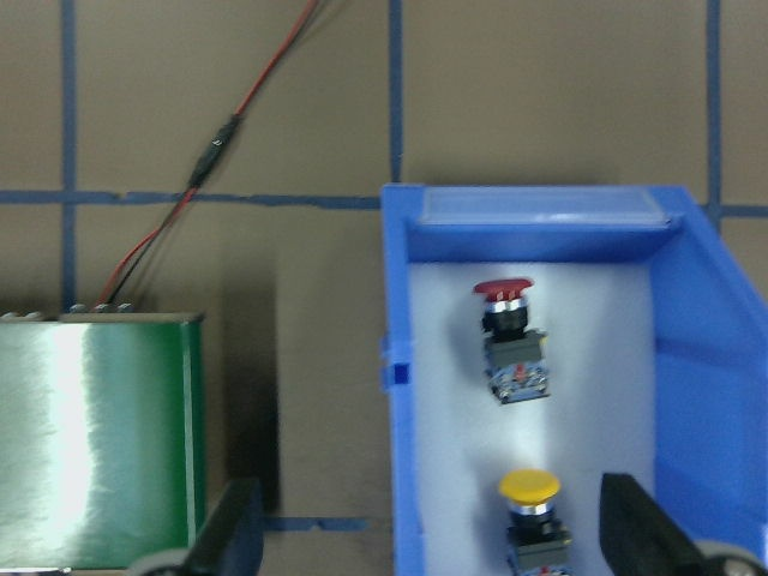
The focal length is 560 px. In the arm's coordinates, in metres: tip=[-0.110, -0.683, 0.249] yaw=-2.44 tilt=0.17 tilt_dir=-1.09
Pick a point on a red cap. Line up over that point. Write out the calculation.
Red cap: pixel (497, 291)
Where the gripper would land: (403, 420)
Error right in the image ≈ 0.066 m
Error up in the image ≈ 0.066 m
Image right, in the arm's axes = (cos(yaw), sin(yaw)) = (cos(-2.44), sin(-2.44)) = (-0.764, -0.645)
Image up, in the arm's axes = (-sin(yaw), cos(yaw)) = (0.645, -0.764)
Move = error right × image right + error up × image up = 0.066 × (-0.764, -0.645) + 0.066 × (0.645, -0.764) = (-0.008, -0.093) m
Goal = tip + move = (-0.110, -0.683) + (-0.008, -0.093) = (-0.118, -0.776) m
Distance to move = √((-0.008)² + (-0.093)²) = 0.093 m
Lined up before the move (within 0.02 m)? 0.093 ≥ 0.02, so no
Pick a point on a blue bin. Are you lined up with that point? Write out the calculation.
Blue bin: pixel (705, 323)
Where the gripper would land: (403, 420)
Error right in the image ≈ 0.182 m
Error up in the image ≈ 0.043 m
Image right, in the arm's axes = (cos(yaw), sin(yaw)) = (cos(-2.44), sin(-2.44)) = (-0.764, -0.645)
Image up, in the arm's axes = (-sin(yaw), cos(yaw)) = (0.645, -0.764)
Move = error right × image right + error up × image up = 0.182 × (-0.764, -0.645) + 0.043 × (0.645, -0.764) = (-0.111, -0.150) m
Goal = tip + move = (-0.110, -0.683) + (-0.111, -0.150) = (-0.221, -0.833) m
Distance to move = √((-0.111)² + (-0.150)²) = 0.187 m
Lined up (within 0.02 m)? 0.187 ≥ 0.02, so no
